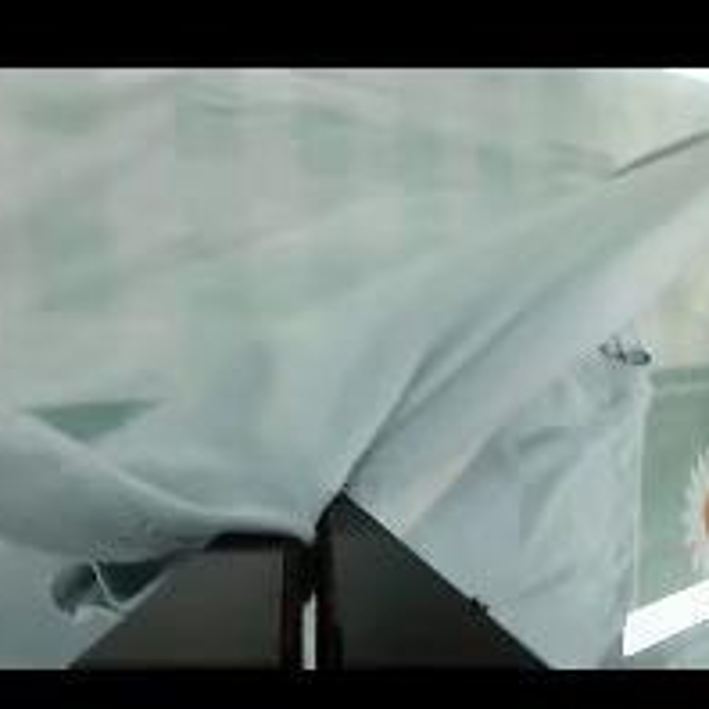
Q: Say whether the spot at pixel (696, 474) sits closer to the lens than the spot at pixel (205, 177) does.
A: no
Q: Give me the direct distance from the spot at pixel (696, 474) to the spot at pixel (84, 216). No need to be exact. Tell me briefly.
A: Somewhere around 23 inches.
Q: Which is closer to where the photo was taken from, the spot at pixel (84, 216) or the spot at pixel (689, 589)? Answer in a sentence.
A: The spot at pixel (84, 216) is nearer.
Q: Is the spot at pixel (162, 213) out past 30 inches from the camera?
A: no
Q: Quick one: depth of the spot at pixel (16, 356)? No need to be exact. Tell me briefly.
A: Estimated at 14 inches.
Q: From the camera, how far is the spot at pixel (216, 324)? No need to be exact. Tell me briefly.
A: Roughly 17 inches.
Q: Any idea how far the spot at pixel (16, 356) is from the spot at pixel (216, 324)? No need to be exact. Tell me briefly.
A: Roughly 4 inches in a straight line.
